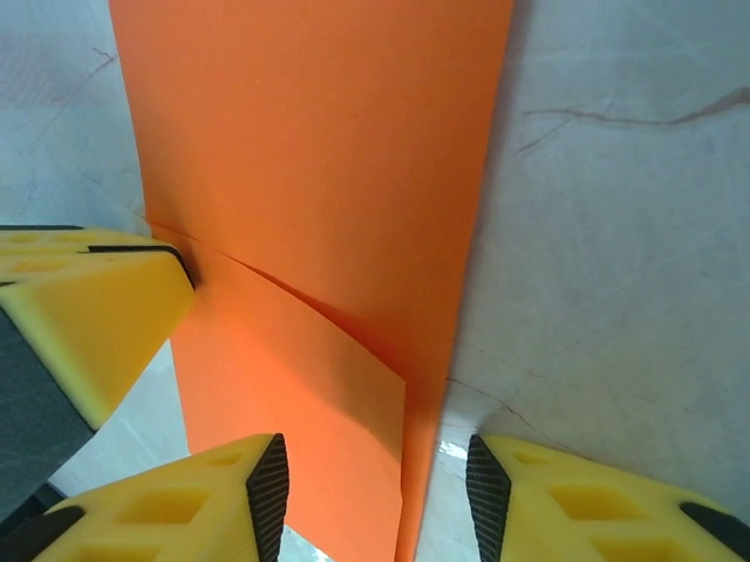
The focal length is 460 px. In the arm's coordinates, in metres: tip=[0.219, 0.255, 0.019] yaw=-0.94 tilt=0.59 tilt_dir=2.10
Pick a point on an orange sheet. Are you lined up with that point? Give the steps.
Orange sheet: pixel (311, 134)
Going straight down, the gripper lands at: (402, 427)
Gap right in the picture ~ -0.020 m
Gap up in the picture ~ 0.061 m
Picture right, in the arm's axes = (cos(yaw), sin(yaw)) = (cos(-0.94), sin(-0.94)) = (0.590, -0.808)
Picture up, in the arm's axes = (-sin(yaw), cos(yaw)) = (0.808, 0.590)
Move = gap right * picture right + gap up * picture up = -0.020 * (0.590, -0.808) + 0.061 * (0.808, 0.590) = (0.037, 0.052) m
Target = tip + move = (0.219, 0.255) + (0.037, 0.052) = (0.256, 0.307) m
Distance to move = sqrt(0.037**2 + 0.052**2) = 0.064 m
Lined up (within 0.02 m)? 0.064 >= 0.02, so no
